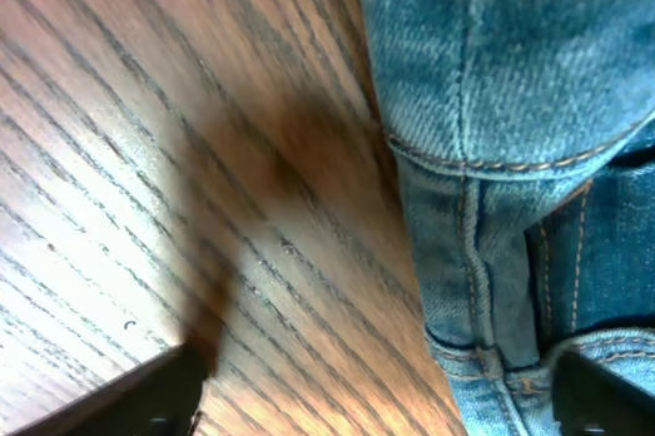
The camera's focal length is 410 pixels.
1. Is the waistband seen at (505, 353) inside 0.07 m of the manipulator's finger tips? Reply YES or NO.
YES.
